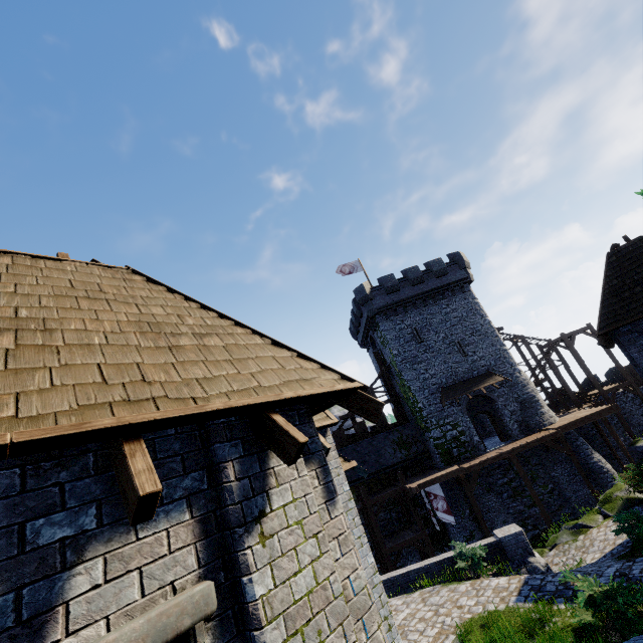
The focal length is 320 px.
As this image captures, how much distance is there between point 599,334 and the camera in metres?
13.3

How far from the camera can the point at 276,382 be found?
12.5 feet

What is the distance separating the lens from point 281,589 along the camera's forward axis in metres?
2.84

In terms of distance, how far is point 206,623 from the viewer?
2557 mm

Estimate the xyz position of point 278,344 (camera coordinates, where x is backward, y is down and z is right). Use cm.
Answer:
(-482, 34, -64)

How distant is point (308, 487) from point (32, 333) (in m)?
3.13

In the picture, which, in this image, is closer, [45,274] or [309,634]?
[309,634]

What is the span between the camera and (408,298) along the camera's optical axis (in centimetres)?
3044

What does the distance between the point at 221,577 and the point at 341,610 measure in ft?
4.04

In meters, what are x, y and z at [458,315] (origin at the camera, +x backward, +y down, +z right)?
(-30.02, -0.52, 12.80)

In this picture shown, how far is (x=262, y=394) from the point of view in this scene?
138 inches

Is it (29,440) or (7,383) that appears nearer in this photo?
(29,440)

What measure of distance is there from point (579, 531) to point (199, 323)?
70.6 ft

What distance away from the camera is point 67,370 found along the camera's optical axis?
2.76m

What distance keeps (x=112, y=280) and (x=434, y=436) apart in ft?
87.1

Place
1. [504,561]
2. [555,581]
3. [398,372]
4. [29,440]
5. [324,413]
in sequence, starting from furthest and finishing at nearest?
1. [398,372]
2. [504,561]
3. [555,581]
4. [324,413]
5. [29,440]

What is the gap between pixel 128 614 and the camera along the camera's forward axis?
230cm

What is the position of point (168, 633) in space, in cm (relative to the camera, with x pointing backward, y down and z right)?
(-228, 221, -109)

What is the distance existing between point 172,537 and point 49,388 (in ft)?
5.14

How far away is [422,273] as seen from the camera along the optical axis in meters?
30.7

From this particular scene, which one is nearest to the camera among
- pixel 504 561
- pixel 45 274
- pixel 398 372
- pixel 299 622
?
pixel 299 622

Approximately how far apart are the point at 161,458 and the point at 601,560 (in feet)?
57.1

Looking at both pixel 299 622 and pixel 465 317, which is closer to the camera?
pixel 299 622
